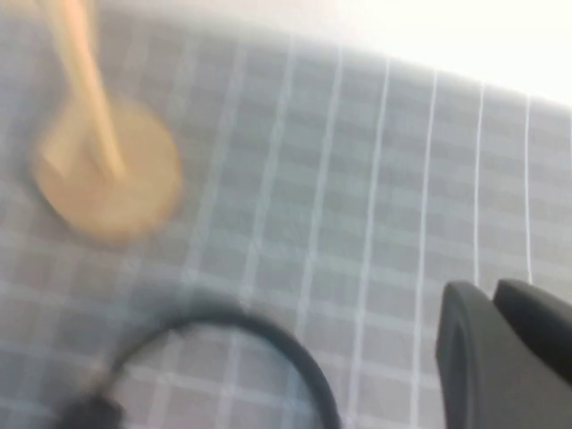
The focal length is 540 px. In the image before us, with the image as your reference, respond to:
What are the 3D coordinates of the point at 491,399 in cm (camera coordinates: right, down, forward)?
(2.8, 2.4, 7.2)

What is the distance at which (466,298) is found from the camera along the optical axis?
0.345ft

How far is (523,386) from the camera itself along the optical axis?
0.075 m

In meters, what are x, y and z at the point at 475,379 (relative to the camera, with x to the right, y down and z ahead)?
(0.028, 0.023, 0.078)

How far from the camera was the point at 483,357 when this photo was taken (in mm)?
83

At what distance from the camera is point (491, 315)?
9.7cm

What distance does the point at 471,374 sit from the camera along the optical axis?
3.14 inches

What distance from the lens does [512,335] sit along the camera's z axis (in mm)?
92

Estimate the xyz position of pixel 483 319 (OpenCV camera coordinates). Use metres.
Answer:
(0.036, 0.017, 0.096)

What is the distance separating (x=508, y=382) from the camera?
0.077m

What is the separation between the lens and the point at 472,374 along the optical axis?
0.080m

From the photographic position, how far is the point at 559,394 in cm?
7.6
